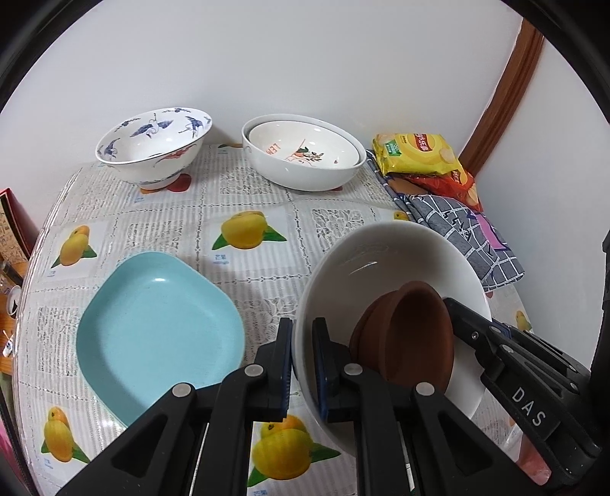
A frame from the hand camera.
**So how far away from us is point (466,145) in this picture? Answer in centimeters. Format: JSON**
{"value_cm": 50.3}

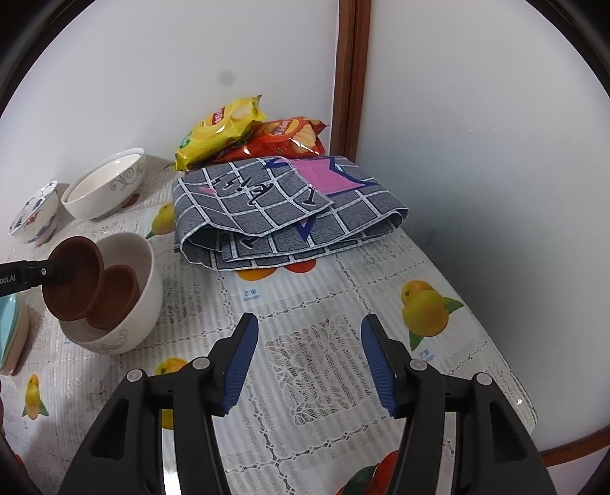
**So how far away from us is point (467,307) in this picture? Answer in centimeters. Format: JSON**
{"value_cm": 21.5}

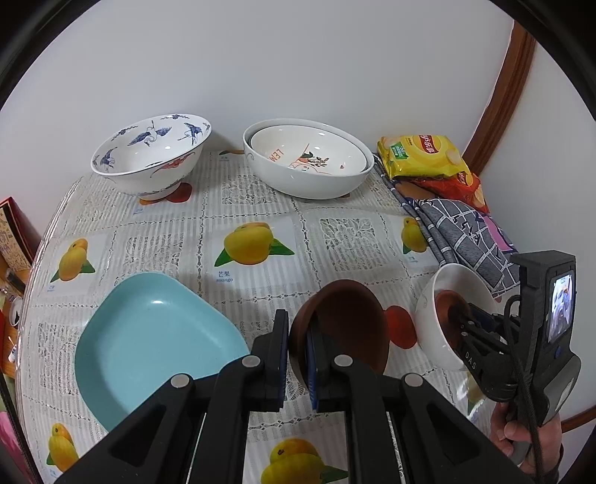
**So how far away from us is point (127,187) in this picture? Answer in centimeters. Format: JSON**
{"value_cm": 21.2}

